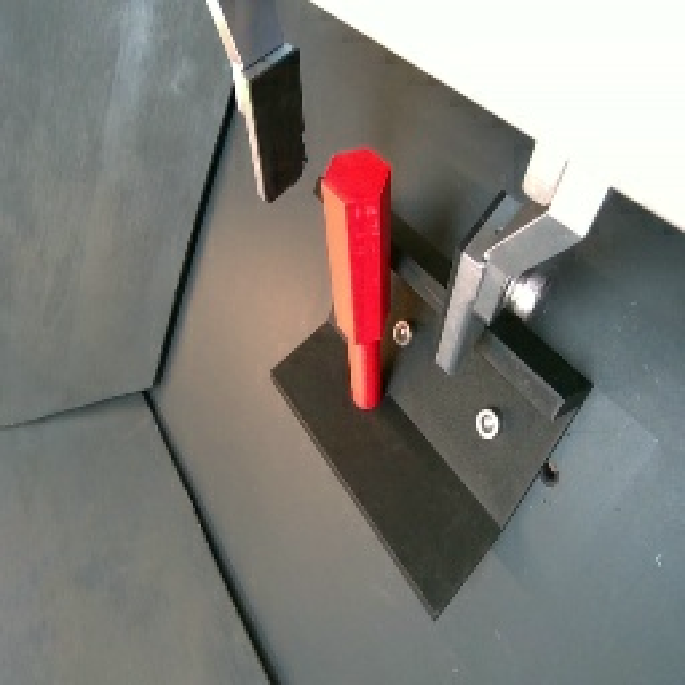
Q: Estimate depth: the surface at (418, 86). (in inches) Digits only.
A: 8.1
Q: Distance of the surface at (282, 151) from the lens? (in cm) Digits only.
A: 15.7
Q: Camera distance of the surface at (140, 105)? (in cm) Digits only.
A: 30.0
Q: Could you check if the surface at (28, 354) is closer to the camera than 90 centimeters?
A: Yes
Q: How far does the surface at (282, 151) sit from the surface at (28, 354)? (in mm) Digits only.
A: 336
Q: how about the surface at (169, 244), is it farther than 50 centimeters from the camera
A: No
